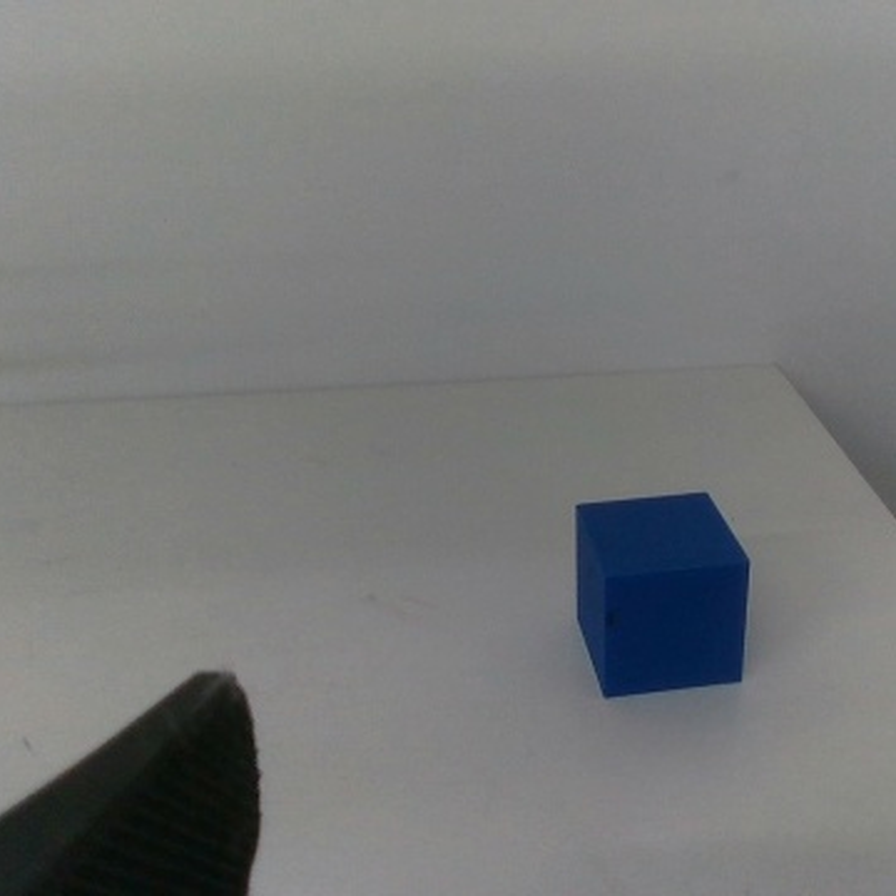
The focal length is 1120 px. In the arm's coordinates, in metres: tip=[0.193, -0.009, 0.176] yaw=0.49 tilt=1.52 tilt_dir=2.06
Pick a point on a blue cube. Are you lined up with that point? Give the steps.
Blue cube: pixel (660, 591)
Spot straight below the gripper: below the image
Offset right in the image ≈ 0.033 m
Offset up in the image ≈ 0.233 m
Image right, in the arm's axes = (cos(yaw), sin(yaw)) = (cos(0.49), sin(0.49)) = (0.882, 0.471)
Image up, in the arm's axes = (-sin(yaw), cos(yaw)) = (-0.471, 0.882)
Move = offset right * image right + offset up * image up = 0.033 * (0.882, 0.471) + 0.233 * (-0.471, 0.882) = (-0.081, 0.221) m
Goal = tip + move = (0.193, -0.009) + (-0.081, 0.221) = (0.112, 0.212) m
Length of the move = sqrt((-0.081)^2 + 0.221^2) = 0.235 m
Lined up (within 0.02 m)? 0.235 >= 0.02, so no
